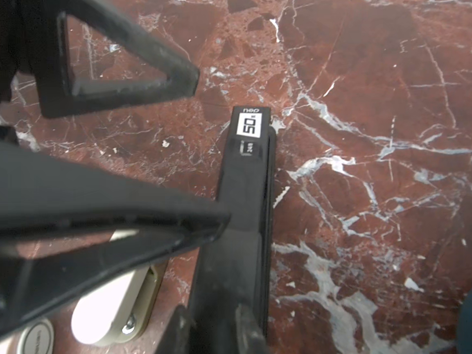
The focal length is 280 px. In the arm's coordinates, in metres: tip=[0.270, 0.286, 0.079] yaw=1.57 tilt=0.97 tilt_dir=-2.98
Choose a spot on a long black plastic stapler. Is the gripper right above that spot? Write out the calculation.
Long black plastic stapler: at (247, 185)
Where the gripper would land: (208, 318)
Offset right in the picture ≈ 0.016 m
Offset up in the picture ≈ 0.053 m
Picture right, in the arm's axes = (cos(yaw), sin(yaw)) = (cos(1.57), sin(1.57)) = (0.001, 1.000)
Picture up, in the arm's axes = (-sin(yaw), cos(yaw)) = (-1.000, 0.001)
Move = offset right · picture right + offset up · picture up = 0.016 · (0.001, 1.000) + 0.053 · (-1.000, 0.001) = (-0.053, 0.016) m
Goal = tip + move = (0.270, 0.286) + (-0.053, 0.016) = (0.217, 0.302) m
Distance to move = √((-0.053)² + 0.016²) = 0.055 m
Lined up (within 0.02 m)? 0.055 ≥ 0.02, so no
